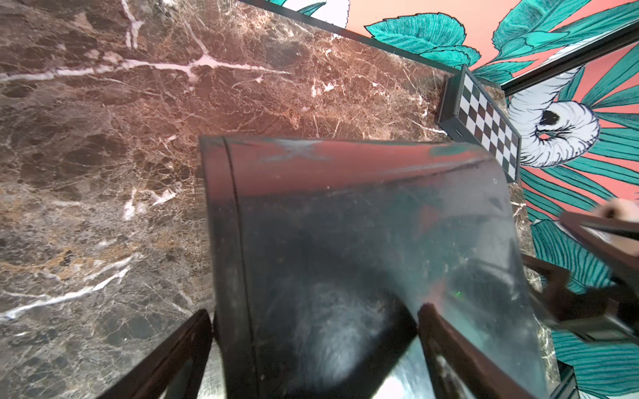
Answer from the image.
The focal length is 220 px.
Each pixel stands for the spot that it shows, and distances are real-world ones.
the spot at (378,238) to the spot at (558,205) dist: 0.814m.
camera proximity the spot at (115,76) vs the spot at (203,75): The spot at (115,76).
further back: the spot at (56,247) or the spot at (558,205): The spot at (558,205).
